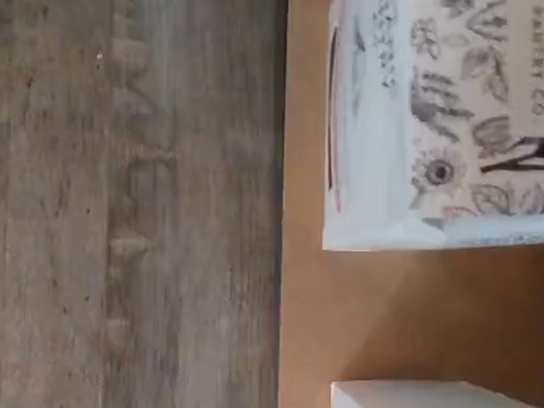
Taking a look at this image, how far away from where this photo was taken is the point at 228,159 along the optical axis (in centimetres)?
45.5

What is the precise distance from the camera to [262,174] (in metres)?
0.456

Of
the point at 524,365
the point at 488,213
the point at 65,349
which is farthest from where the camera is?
the point at 65,349

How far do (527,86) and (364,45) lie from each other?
0.241ft

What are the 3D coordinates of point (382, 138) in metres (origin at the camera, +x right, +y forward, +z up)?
(0.033, 0.236, 0.019)

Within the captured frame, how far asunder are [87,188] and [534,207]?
0.300 metres

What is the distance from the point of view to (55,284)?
44.0 centimetres

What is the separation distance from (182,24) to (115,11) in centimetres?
3.9

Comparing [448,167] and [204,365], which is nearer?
[448,167]

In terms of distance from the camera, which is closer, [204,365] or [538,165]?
[538,165]

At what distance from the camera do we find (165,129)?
453 millimetres

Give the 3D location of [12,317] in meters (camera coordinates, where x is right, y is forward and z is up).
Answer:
(-0.142, 0.436, -0.062)

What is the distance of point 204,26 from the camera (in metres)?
0.461

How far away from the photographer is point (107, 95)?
0.452m

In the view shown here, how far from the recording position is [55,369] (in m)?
0.436

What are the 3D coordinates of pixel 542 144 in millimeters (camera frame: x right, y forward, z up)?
(68, 200, 15)

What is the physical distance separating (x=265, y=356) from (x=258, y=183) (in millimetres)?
98

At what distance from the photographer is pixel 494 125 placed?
0.660ft

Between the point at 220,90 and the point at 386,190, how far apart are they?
0.245 m

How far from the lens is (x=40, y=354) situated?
0.436 metres

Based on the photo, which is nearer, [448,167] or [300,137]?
[448,167]

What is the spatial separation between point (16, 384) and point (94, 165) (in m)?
0.127

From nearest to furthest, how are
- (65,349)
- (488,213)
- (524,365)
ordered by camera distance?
(488,213)
(524,365)
(65,349)
